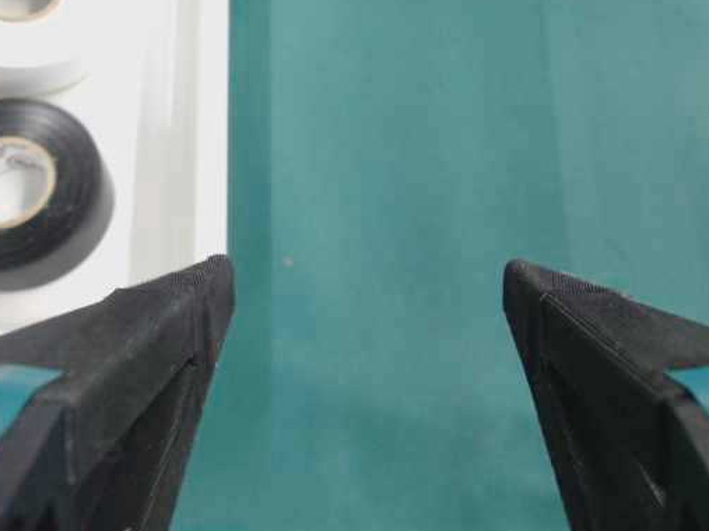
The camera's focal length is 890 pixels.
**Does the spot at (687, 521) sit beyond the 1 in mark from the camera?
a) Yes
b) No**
a

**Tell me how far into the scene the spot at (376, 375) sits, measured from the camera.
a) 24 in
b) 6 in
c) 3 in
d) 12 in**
d

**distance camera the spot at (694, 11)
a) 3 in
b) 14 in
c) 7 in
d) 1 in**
b

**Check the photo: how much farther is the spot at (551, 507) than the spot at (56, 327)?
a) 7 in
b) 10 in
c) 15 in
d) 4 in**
a

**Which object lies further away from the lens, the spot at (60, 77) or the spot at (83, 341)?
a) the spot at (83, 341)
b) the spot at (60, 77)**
b

